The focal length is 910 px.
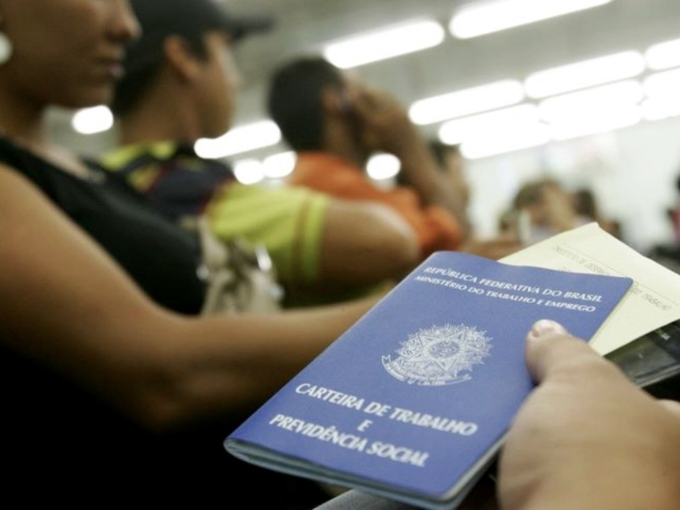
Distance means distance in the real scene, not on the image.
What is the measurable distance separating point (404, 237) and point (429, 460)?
0.93m

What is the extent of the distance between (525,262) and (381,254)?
2.39ft

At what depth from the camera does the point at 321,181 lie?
1814 mm

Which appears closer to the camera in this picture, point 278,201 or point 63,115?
point 278,201

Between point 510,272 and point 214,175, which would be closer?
point 510,272

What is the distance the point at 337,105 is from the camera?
2112 millimetres

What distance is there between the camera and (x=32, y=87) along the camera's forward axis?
1.23m

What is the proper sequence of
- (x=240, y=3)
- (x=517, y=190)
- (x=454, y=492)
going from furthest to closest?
1. (x=240, y=3)
2. (x=517, y=190)
3. (x=454, y=492)

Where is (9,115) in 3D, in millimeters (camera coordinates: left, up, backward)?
(449, 190, -1221)

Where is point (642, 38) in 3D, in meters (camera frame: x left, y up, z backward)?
(-2.35, 1.69, -7.10)

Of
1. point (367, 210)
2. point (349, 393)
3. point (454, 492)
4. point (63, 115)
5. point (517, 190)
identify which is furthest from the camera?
point (63, 115)

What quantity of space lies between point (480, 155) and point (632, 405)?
10.1 metres

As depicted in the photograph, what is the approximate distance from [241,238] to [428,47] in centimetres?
657

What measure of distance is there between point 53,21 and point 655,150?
29.6 ft

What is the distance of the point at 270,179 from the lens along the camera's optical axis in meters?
10.9

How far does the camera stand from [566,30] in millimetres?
7389

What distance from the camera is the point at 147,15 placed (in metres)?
1.83

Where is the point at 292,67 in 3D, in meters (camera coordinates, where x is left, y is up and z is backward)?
(0.12, 0.46, -2.24)

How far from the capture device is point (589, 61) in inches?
316

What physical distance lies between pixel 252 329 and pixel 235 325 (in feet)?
0.06

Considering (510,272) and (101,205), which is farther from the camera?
(101,205)

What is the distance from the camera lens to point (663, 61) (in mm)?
7384

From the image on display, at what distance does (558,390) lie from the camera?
0.43 m
